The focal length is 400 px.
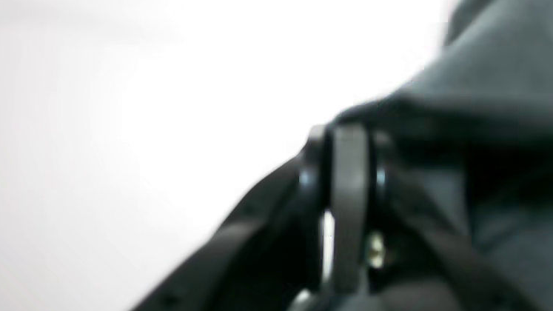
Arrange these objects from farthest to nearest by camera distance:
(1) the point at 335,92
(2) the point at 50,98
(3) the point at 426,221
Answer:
(2) the point at 50,98
(1) the point at 335,92
(3) the point at 426,221

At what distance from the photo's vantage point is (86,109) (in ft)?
0.998

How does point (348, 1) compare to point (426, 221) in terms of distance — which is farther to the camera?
point (348, 1)

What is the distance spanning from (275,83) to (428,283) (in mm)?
188

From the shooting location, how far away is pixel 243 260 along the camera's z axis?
0.074 meters

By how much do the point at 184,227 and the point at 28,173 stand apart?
0.141 m

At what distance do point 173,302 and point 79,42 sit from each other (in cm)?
30.0

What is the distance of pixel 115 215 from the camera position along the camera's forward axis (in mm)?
280

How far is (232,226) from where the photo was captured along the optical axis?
0.084 meters

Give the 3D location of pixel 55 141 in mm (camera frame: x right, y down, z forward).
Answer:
(-154, -10, 313)

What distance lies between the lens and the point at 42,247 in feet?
0.991

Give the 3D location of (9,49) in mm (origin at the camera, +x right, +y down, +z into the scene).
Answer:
(-205, -81, 350)

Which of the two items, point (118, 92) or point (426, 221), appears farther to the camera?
point (118, 92)

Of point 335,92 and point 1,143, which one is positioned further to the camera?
point 1,143

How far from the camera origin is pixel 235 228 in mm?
83

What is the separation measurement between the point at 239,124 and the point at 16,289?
7.94 inches

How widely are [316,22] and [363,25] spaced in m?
0.028

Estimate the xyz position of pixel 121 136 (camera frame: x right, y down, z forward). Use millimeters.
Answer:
(-101, -12, 288)

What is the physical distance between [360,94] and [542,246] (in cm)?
11.9

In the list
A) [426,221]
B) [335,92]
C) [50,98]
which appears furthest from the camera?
[50,98]

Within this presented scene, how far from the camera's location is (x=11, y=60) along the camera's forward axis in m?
0.347

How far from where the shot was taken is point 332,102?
22.6cm

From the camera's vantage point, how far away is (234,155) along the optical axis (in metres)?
0.249
